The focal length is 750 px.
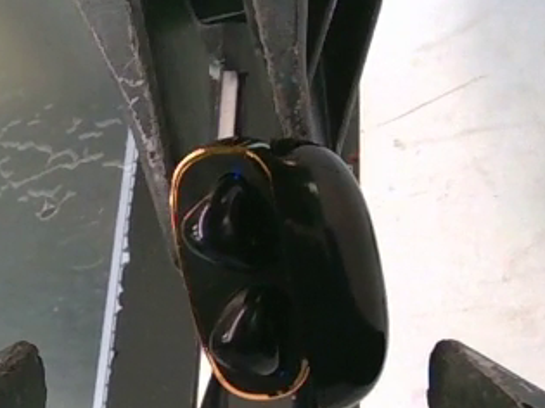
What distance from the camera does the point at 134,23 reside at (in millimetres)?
150

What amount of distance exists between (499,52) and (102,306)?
0.283 m

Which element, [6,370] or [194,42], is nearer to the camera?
[6,370]

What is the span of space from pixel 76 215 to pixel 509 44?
294 millimetres

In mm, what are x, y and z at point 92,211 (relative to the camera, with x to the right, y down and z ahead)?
(-123, 6, 502)

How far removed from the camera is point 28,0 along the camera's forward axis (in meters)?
0.636

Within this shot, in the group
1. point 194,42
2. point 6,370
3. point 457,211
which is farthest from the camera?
point 457,211

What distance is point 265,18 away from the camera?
0.478ft

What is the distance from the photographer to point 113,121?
1.747ft

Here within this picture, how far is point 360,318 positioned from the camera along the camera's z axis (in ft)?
0.424

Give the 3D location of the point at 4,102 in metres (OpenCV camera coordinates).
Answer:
(-0.214, -0.080, 0.590)

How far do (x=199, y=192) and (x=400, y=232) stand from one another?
28.8 centimetres

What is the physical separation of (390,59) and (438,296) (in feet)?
0.522

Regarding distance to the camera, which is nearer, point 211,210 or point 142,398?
point 211,210

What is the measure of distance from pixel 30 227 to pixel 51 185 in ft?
0.109

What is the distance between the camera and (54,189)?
0.526 meters

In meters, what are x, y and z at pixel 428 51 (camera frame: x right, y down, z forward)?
(0.093, -0.091, 0.465)

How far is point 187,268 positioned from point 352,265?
35 mm

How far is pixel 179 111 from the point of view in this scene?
0.162 metres

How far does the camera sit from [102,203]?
503 mm

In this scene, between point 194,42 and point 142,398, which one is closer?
point 194,42

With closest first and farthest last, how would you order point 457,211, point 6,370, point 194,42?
1. point 6,370
2. point 194,42
3. point 457,211

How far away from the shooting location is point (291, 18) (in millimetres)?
146
